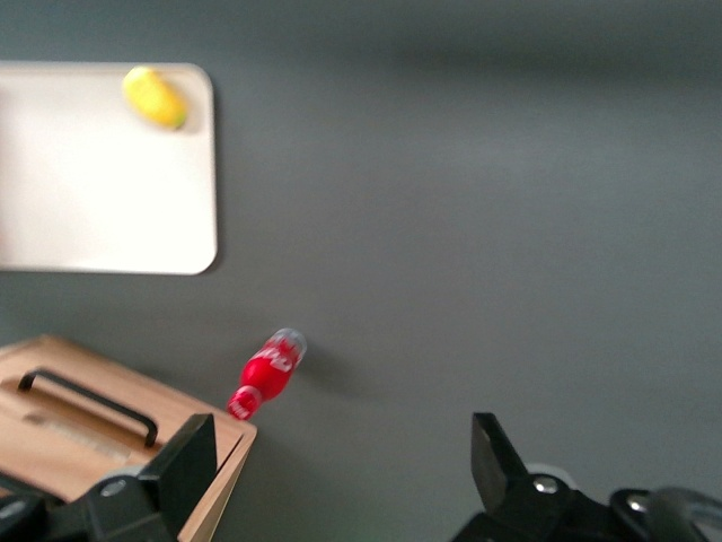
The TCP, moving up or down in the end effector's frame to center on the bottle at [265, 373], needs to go 0.104 m down.
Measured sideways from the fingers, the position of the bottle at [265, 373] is 0.106 m left.
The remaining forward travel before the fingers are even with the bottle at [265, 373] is 0.325 m.
